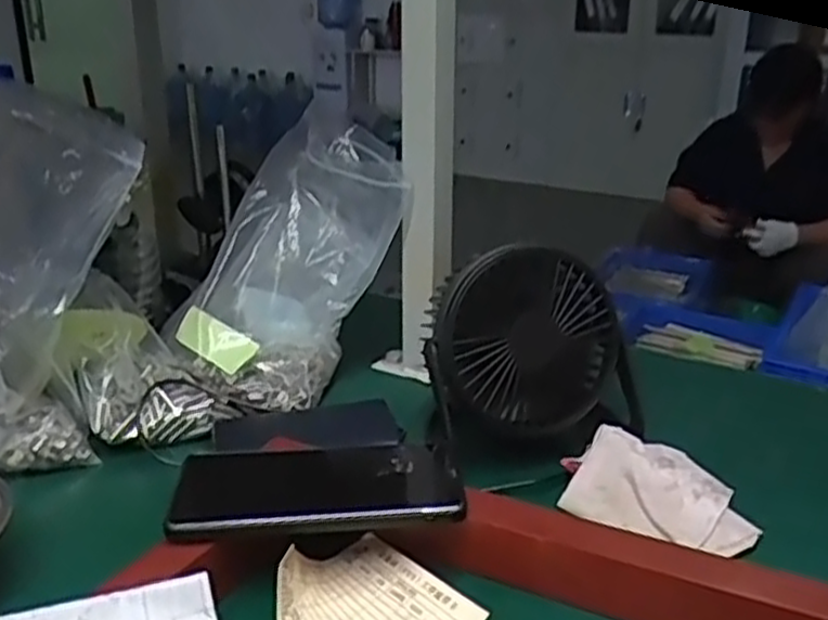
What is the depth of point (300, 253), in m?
0.63
